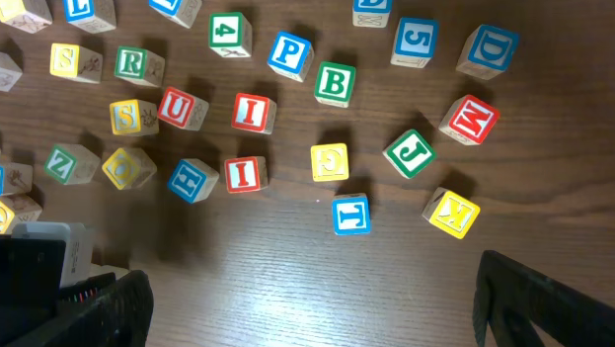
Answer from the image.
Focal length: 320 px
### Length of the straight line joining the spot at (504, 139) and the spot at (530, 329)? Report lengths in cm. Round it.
24 cm

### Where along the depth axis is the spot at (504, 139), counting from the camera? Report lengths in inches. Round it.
11 in

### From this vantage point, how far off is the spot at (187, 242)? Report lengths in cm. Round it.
32 cm

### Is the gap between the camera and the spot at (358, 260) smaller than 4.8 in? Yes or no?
no

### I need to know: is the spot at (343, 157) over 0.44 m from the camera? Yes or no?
no

